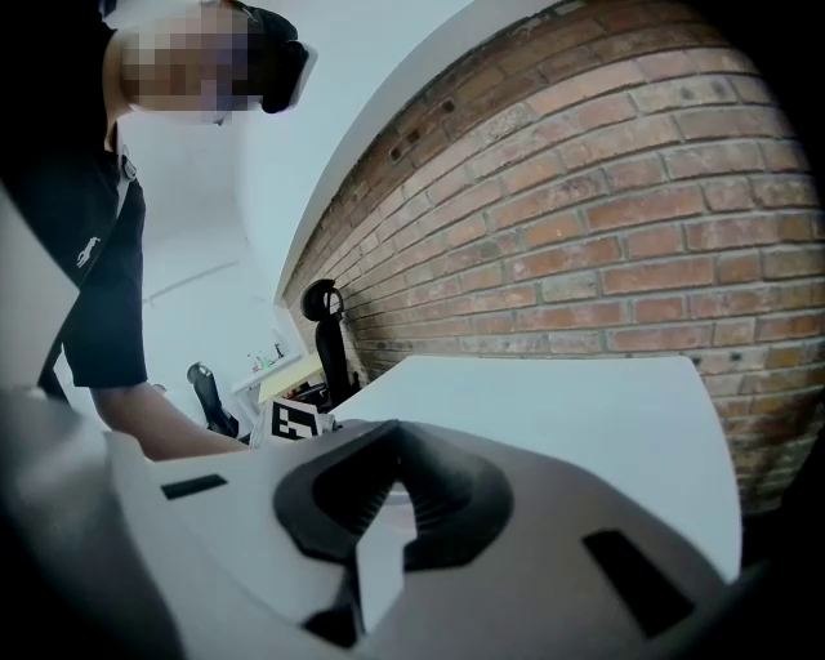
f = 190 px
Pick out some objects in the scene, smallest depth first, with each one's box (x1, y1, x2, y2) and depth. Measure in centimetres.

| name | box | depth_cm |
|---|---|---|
| black and white marker board | [266, 398, 321, 441] | 16.9 |
| black office chair | [296, 280, 360, 411] | 76.0 |

